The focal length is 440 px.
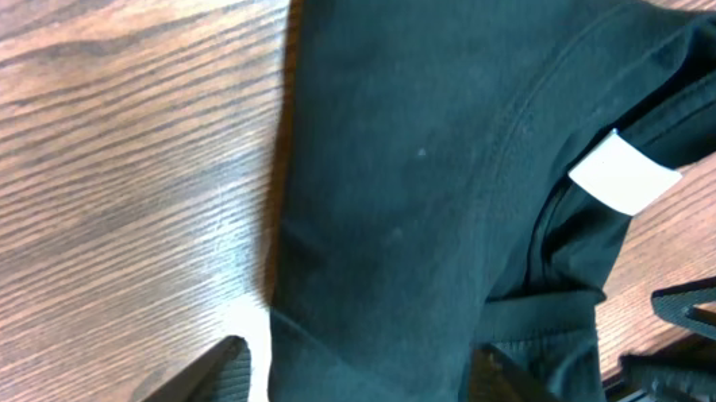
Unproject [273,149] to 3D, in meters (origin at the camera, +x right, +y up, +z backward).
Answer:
(-0.038, 0.024, -0.201)

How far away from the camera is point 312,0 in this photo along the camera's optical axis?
0.174 meters

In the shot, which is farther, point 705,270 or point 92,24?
point 705,270

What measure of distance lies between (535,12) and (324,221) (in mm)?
125

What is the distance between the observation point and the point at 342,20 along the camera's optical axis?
17.1 cm

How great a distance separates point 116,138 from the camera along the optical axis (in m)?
0.182

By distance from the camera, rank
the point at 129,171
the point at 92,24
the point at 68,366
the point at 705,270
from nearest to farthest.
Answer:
1. the point at 92,24
2. the point at 129,171
3. the point at 68,366
4. the point at 705,270

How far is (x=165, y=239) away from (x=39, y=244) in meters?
0.051

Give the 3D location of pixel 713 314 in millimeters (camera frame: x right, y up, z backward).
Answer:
(171, -55, -206)

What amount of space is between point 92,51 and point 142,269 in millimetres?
98

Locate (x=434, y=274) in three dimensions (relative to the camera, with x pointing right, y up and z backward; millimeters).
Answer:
(34, -33, -195)

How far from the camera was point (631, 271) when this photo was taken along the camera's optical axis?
1.001 ft

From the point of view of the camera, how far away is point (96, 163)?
0.184 m

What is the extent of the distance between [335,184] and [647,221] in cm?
22.7

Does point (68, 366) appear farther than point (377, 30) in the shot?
Yes

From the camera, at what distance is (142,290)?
213 millimetres

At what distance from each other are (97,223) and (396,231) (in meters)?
0.132

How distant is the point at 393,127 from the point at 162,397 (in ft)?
0.452

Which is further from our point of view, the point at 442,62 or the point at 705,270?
the point at 705,270

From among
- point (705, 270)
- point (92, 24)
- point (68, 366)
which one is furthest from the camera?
point (705, 270)

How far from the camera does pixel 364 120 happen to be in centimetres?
18.0

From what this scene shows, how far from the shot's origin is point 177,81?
7.05 inches

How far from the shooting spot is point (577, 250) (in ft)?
0.797
